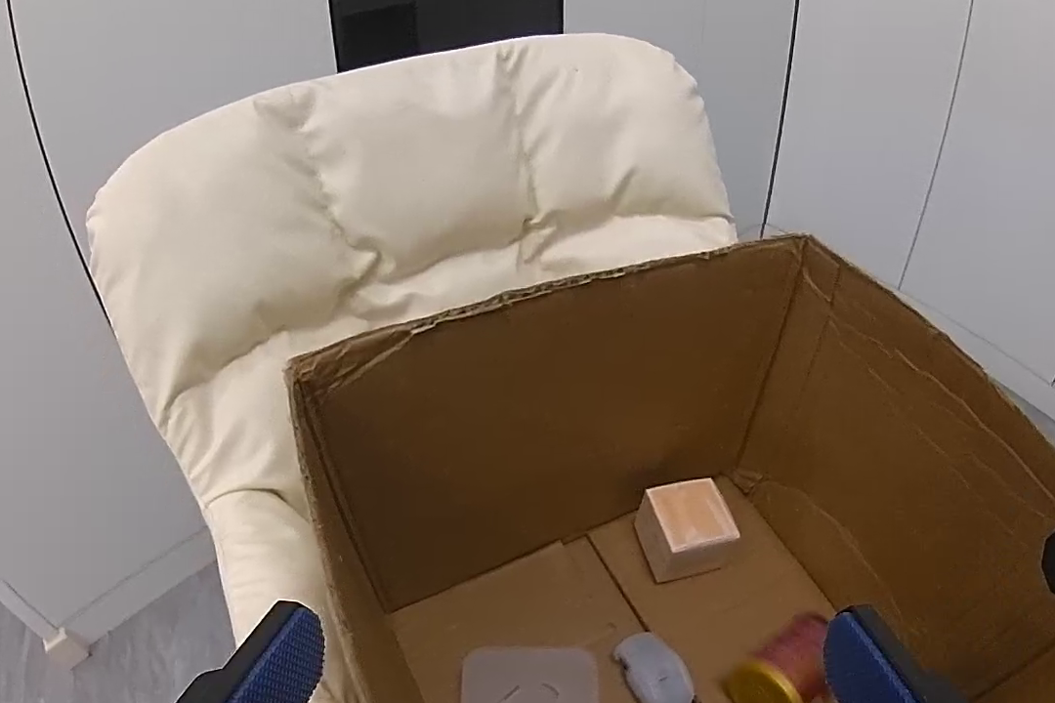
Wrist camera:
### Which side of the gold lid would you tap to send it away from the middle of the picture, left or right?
Left

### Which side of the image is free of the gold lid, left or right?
Left

